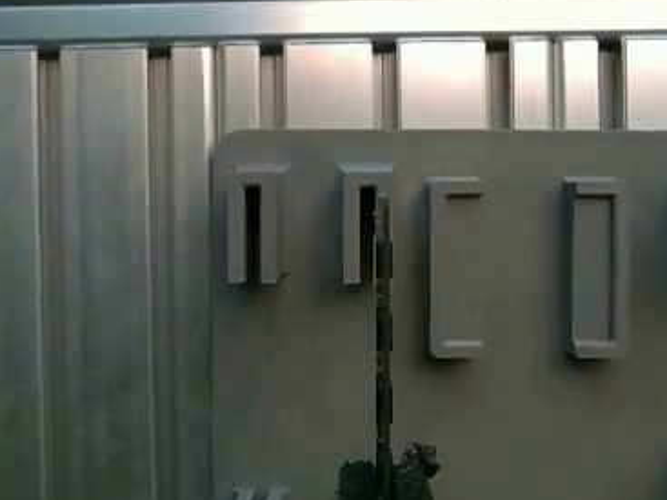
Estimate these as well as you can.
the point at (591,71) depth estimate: 24.6 centimeters
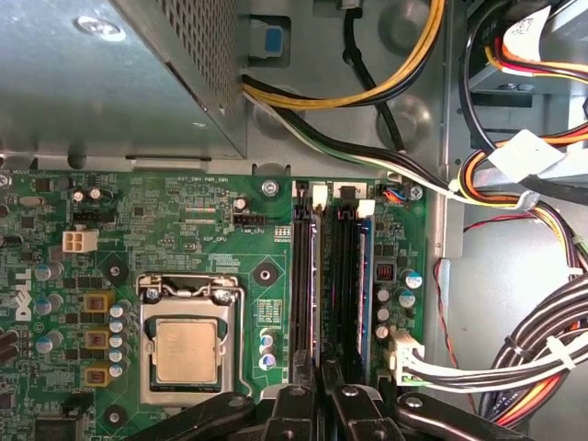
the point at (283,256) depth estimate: 18.3 centimeters
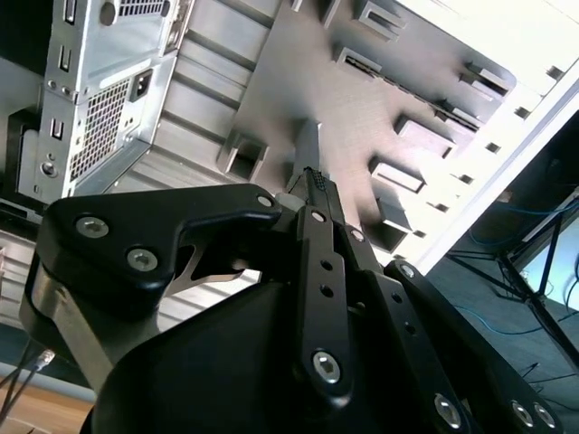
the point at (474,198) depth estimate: 38.8 centimeters
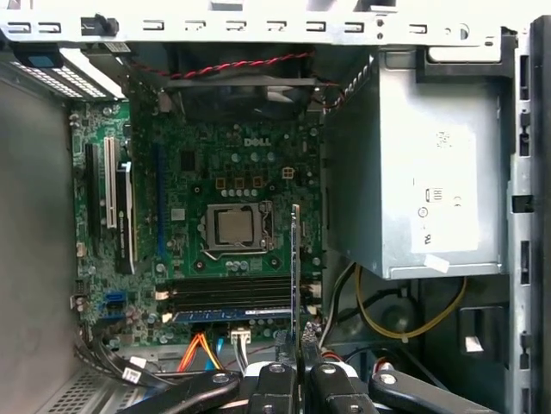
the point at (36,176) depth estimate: 28.3 centimeters
